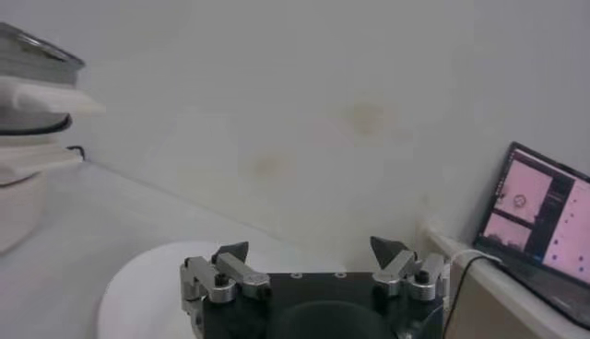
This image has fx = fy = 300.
Query: Checking: how far is the point at column 66, row 174 from the point at column 279, row 254, in centimeters? Number only.
Result: 42.2
Query: From the point at column 353, row 174, how far is the point at column 115, row 319, in centimeters? Number only.
Result: 51.0
Query: please estimate depth for the point at column 279, row 254
(in centimeters) Number only.
Result: 60.7
Query: The point at column 66, row 174 nearer to the lens than the point at column 533, row 73?
Result: yep
Query: Which object has the greater depth, the point at column 206, row 191 or the point at column 115, row 319?
Result: point at column 206, row 191
Query: How far from the camera would you say the point at column 443, row 249 is, in centimeters? Number only.
Result: 62.5
